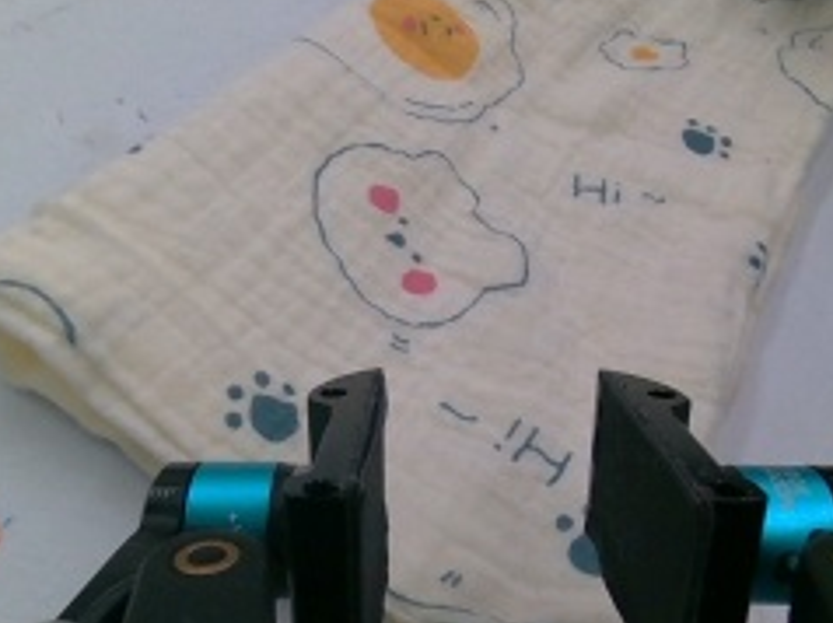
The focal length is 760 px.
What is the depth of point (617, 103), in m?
0.233
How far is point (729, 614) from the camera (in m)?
0.073
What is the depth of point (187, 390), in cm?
13.8
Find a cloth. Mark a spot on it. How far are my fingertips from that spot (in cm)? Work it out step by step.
Where the fingertips would meet: at (481, 449), depth ≈ 11.4 cm
Cloth: at (463, 204), depth ≈ 19.0 cm
Forward = object depth - fingertip depth = 19.0 - 11.4 = 7.6 cm
Right of the fingertips ≈ 0.2 cm
Down from the fingertips ≈ -5.6 cm
Straight-line distance = √(forward² + right² + down²) = √(7.6² + 0.2² + (-5.6)²) = 9.4 cm
